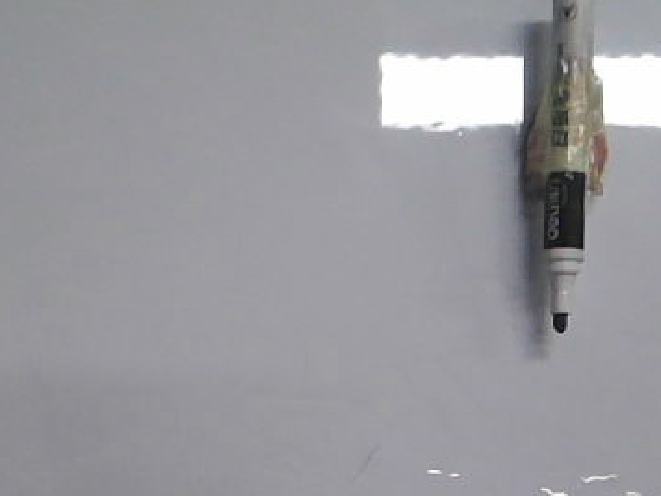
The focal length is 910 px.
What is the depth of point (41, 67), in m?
0.339
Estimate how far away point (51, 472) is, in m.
0.323
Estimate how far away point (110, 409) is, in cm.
32.7
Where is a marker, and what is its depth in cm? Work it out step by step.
Location: (567, 153)
Opposite edges: (530, 149), (606, 149)
Size in the image = 606 - 530 = 76 px
True size: about 2.8 cm
Distance = focal length * true size / size in the image = 910 * 2.8 / 76 = 33.5 cm
